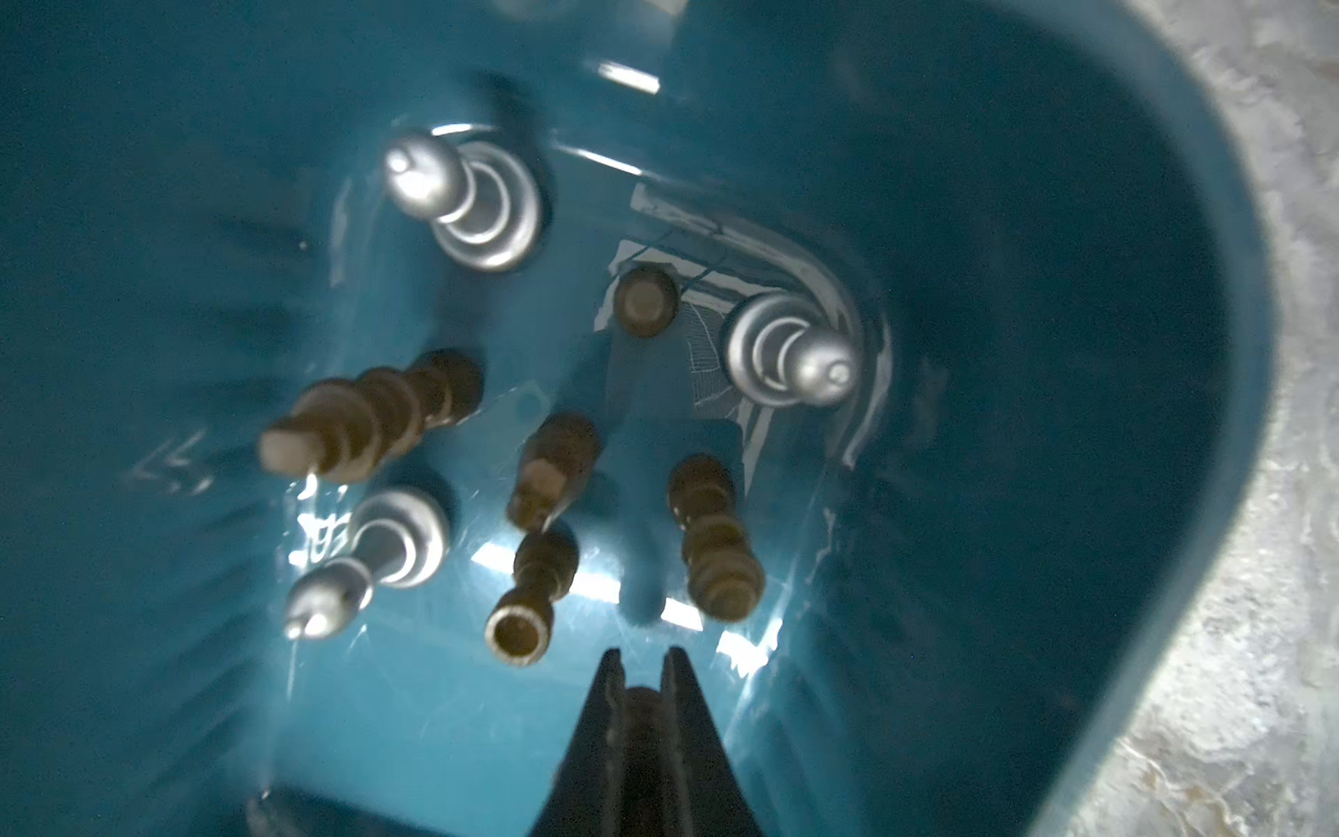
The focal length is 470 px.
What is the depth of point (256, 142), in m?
0.087
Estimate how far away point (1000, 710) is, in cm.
7.6
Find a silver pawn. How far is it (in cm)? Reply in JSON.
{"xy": [467, 190], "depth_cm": 8.4}
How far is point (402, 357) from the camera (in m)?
0.116
